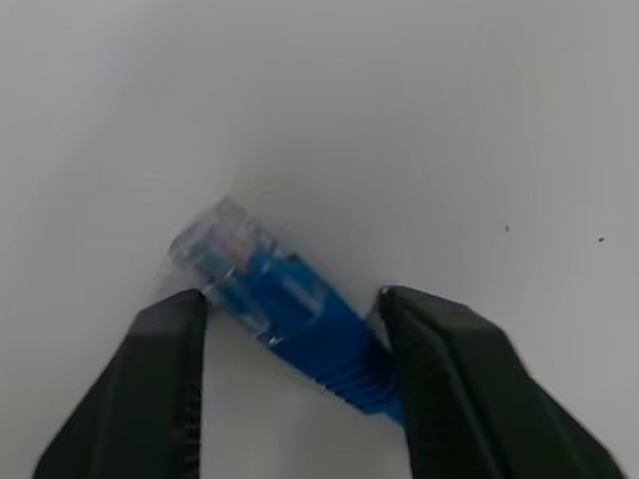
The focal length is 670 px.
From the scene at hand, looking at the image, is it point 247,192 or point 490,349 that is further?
point 247,192

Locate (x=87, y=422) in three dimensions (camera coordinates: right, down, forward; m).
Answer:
(-0.024, 0.019, 0.066)

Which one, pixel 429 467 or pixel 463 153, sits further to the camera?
pixel 463 153

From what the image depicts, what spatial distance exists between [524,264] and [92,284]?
6.6 centimetres

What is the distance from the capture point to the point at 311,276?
0.097 metres

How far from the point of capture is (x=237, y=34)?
0.093 metres

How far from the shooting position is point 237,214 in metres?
0.097

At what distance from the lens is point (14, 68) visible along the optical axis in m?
0.089

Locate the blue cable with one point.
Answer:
[294,321]

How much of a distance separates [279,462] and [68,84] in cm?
6.4

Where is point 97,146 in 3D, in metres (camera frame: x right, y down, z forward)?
(-0.032, -0.013, 0.093)

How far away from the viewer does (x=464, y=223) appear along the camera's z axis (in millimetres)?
104

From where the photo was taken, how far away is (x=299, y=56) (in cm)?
9.5

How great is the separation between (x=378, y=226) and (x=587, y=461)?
0.044 meters

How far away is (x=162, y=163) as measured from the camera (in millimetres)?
94

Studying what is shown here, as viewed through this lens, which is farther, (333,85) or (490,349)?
(333,85)

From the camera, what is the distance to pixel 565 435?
6.8cm

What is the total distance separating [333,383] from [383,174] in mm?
31
